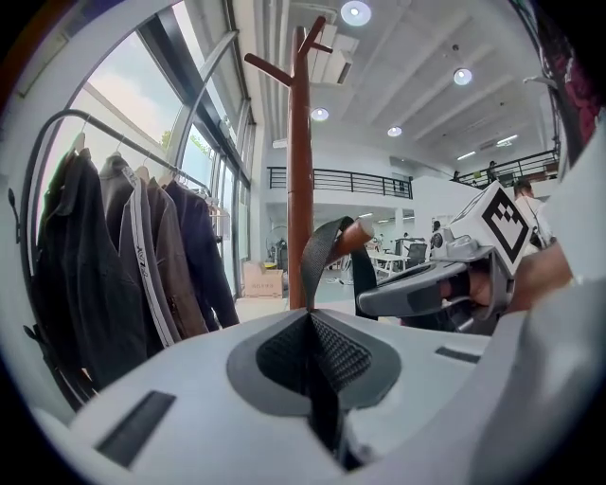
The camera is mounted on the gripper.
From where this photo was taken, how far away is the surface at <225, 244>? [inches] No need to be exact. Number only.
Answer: 83
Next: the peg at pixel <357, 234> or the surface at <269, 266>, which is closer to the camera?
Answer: peg at pixel <357, 234>
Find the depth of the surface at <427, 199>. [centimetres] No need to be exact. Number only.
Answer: 448
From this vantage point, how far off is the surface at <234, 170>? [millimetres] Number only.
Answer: 2328
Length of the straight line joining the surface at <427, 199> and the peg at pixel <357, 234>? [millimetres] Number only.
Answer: 6670
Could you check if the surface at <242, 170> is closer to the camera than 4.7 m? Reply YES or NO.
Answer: YES.
